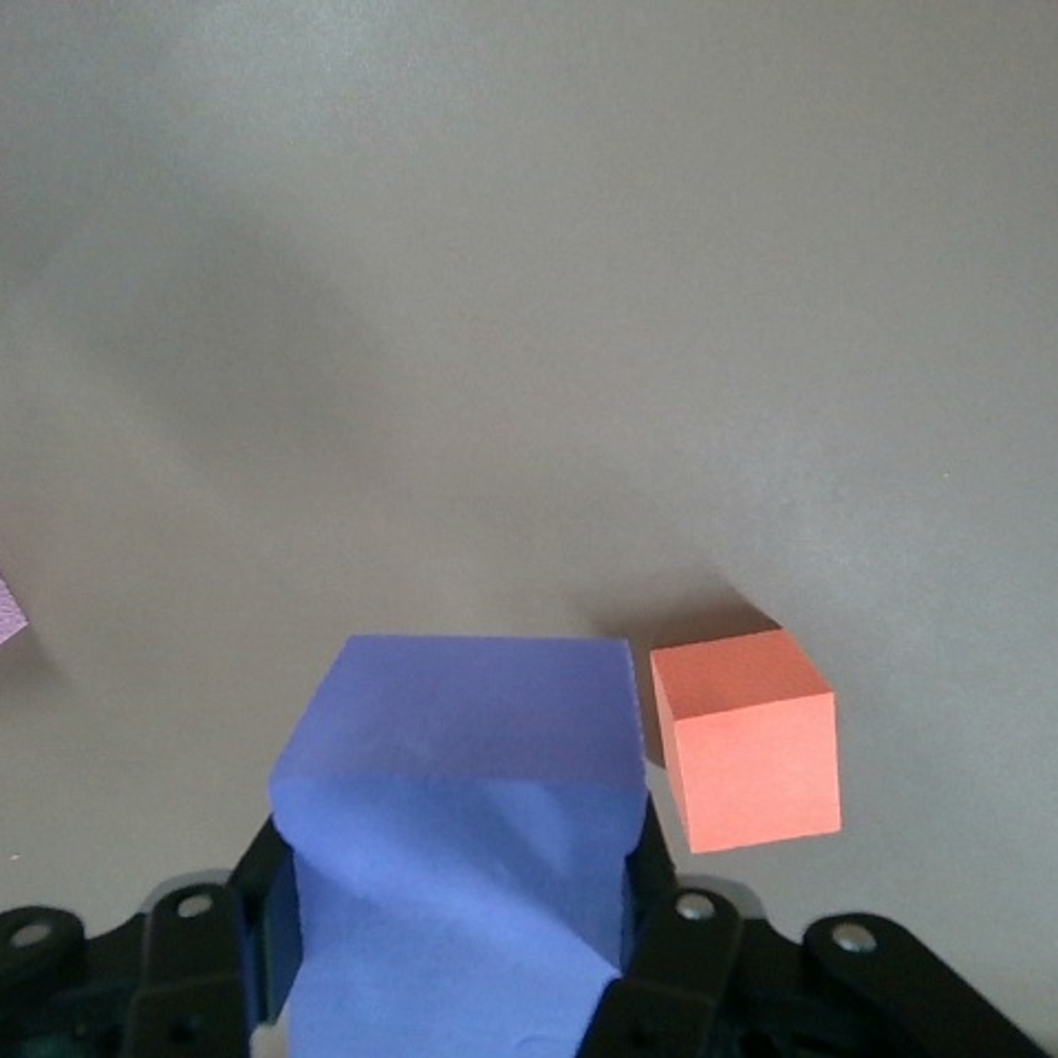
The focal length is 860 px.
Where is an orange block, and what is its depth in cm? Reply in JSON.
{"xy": [746, 710], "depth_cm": 31.7}
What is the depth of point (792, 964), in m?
0.111
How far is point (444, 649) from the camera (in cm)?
17.0
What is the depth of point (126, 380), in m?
0.336
